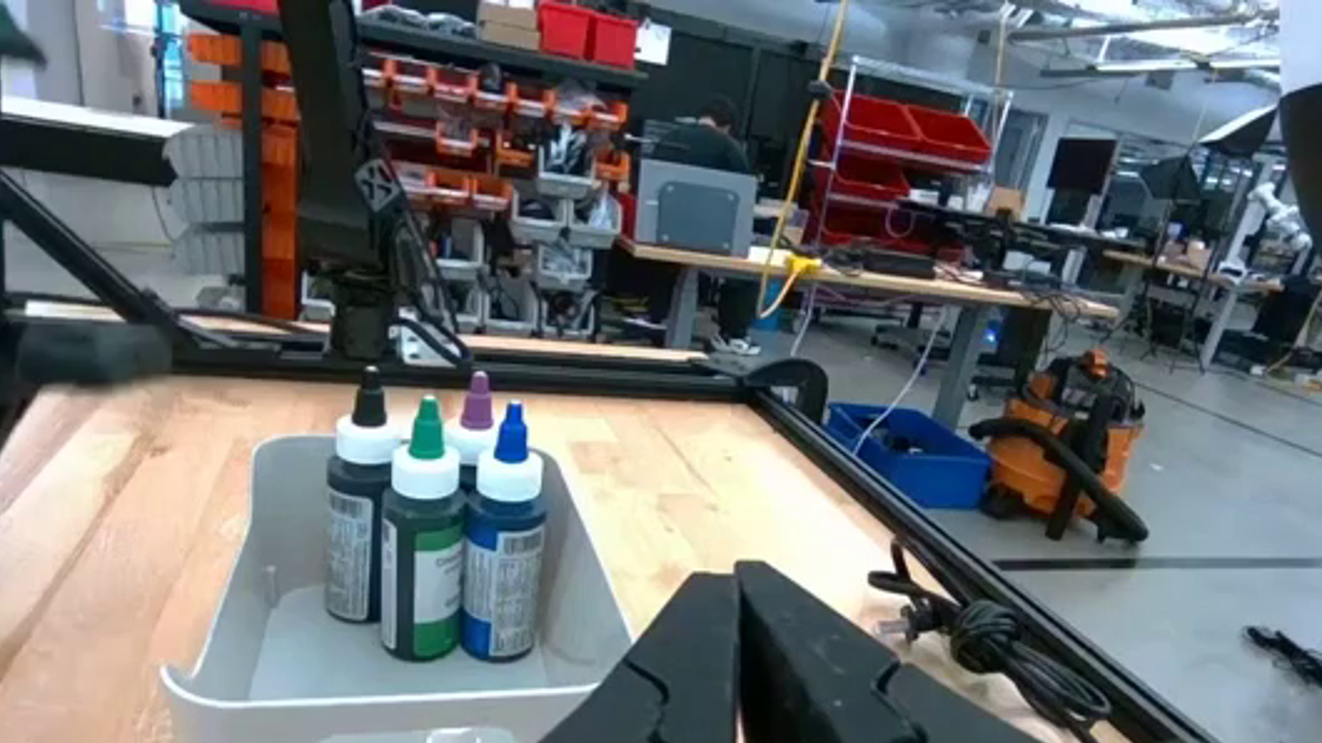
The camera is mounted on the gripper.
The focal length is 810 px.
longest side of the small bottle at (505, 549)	11.7 centimeters.
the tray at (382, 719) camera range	22.6 centimeters.
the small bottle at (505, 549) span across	3.1 centimeters.
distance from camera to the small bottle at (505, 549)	34.1 centimeters.
